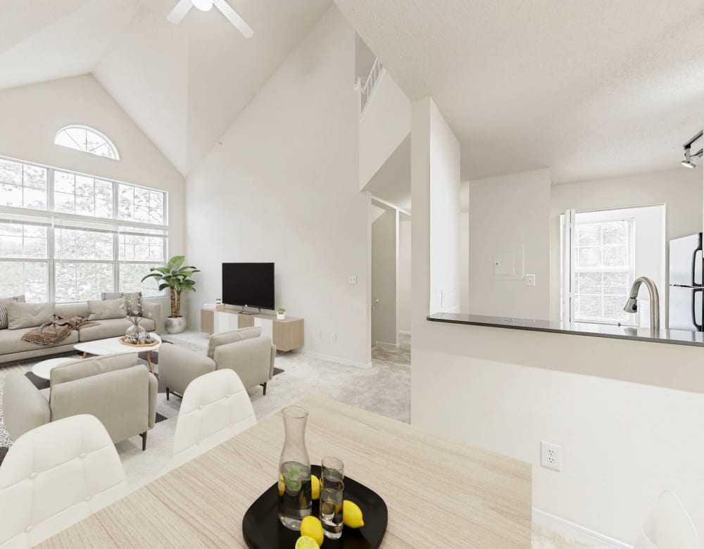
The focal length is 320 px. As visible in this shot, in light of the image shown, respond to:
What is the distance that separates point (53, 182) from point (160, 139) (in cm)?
190

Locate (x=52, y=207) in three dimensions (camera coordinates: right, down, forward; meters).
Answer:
(-4.90, -1.10, 5.17)

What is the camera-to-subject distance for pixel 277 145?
518 centimetres

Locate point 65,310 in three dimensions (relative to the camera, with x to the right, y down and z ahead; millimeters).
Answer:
(-4440, 561, 4891)

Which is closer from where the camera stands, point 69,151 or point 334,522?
point 334,522

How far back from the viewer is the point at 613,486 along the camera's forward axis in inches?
57.3

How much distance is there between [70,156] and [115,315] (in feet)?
9.05

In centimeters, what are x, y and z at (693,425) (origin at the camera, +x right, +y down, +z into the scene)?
(143, 63, 132)

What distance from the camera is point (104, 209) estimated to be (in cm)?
579

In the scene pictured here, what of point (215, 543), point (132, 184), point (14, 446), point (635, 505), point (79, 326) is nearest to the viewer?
point (215, 543)

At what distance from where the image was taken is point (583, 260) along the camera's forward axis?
13.2 ft

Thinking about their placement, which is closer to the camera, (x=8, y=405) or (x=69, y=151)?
(x=8, y=405)

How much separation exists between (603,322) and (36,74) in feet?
28.0

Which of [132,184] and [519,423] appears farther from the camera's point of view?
[132,184]

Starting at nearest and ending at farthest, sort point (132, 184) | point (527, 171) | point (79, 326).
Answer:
point (527, 171)
point (79, 326)
point (132, 184)

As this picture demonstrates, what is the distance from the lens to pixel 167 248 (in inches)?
262

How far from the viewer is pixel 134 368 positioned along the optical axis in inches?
87.1

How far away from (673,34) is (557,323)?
136cm

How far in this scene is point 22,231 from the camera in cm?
489

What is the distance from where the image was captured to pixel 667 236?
10.9ft

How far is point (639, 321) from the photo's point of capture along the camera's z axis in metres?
3.74

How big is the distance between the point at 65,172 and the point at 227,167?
2.56 meters

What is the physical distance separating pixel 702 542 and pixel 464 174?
306cm
